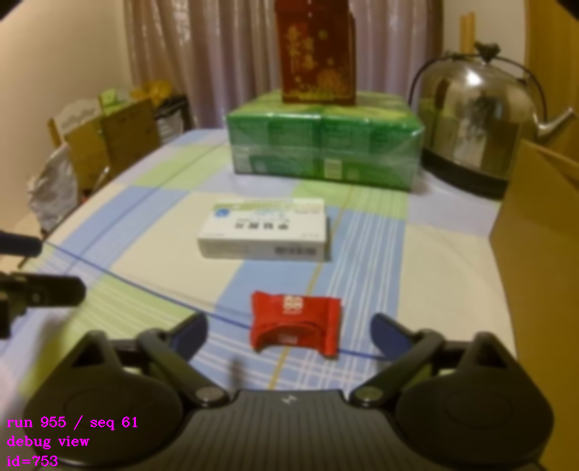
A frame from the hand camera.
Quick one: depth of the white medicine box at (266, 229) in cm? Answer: 24.7
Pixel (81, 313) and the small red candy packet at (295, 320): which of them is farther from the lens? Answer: pixel (81, 313)
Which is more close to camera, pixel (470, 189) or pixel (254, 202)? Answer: pixel (254, 202)
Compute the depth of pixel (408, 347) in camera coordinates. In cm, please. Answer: 9.1
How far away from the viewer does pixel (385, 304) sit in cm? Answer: 20.7
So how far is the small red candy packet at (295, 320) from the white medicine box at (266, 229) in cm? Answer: 9.9
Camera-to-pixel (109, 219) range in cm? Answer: 32.8
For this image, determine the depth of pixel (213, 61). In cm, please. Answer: 114.4
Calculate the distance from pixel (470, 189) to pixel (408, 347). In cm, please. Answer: 35.5
